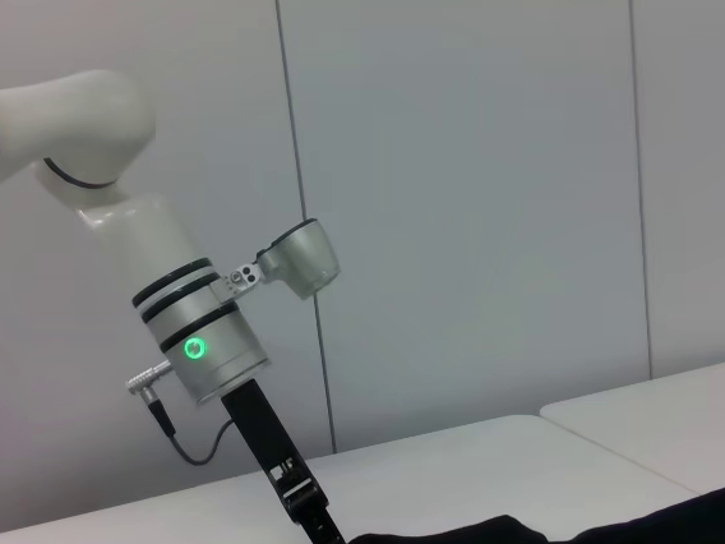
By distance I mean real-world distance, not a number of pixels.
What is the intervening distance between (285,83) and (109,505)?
18.34 inches

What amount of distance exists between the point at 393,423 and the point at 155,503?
0.278 metres

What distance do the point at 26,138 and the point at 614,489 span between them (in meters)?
0.503

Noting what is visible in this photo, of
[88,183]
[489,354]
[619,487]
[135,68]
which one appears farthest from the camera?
[489,354]

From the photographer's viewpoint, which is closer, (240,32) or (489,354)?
(240,32)

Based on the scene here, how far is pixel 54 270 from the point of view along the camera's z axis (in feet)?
2.487

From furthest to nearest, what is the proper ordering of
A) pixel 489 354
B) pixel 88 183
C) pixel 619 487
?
pixel 489 354 → pixel 619 487 → pixel 88 183

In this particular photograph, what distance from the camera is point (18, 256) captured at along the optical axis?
749 millimetres

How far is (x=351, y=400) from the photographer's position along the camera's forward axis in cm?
85.2

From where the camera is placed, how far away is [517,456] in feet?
2.350

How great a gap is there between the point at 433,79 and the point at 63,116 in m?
0.460

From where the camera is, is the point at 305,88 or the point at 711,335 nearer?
the point at 305,88

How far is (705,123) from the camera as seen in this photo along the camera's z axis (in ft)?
2.934

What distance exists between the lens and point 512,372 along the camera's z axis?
892 millimetres

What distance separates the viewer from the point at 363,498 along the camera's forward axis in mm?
664

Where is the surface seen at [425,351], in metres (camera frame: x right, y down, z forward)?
(0.071, 0.090, 0.864)

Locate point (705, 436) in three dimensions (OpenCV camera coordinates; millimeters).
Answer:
(315, 151, 714)

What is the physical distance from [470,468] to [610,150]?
40.2 centimetres

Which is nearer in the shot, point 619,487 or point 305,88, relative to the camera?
point 619,487

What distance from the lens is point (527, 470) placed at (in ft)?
2.243

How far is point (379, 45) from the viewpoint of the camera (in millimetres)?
800

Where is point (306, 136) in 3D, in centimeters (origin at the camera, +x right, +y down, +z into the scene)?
(-5.7, -14.0, 79.9)

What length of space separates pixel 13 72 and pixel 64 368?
11.30 inches
